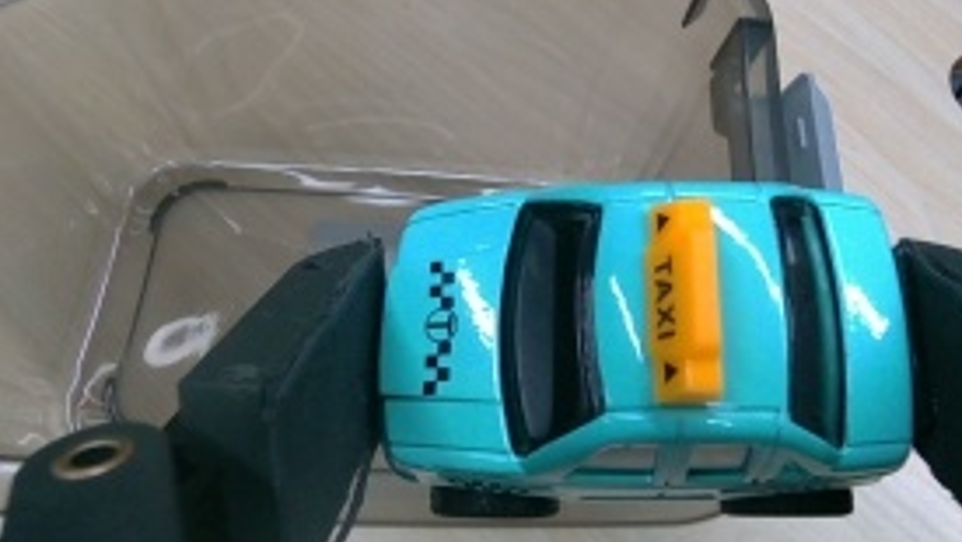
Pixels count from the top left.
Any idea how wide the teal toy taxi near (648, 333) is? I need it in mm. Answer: 35 mm
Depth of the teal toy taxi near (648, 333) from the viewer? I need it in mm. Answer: About 79 mm.
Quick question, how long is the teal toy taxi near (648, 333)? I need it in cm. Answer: Probably 6 cm.
